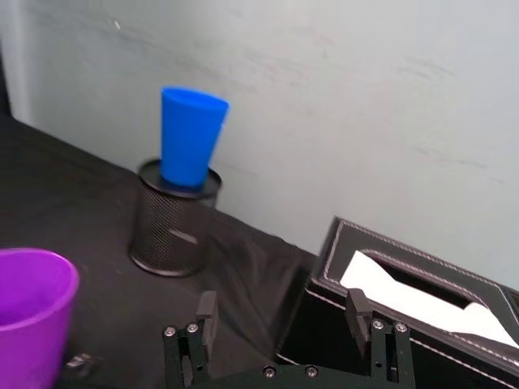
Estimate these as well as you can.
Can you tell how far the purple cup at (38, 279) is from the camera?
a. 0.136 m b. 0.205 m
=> b
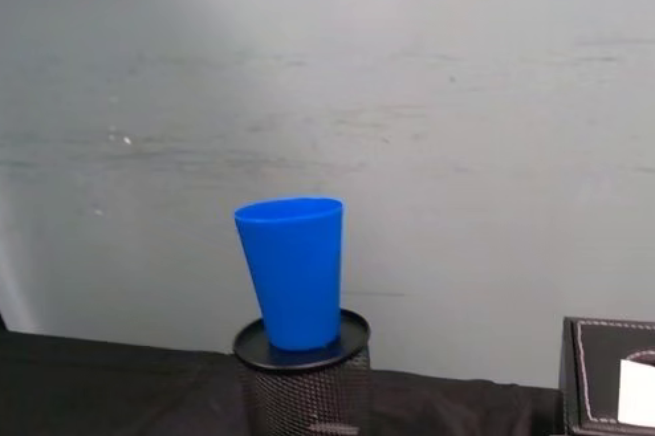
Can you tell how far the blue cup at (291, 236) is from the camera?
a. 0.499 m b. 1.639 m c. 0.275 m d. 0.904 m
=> c
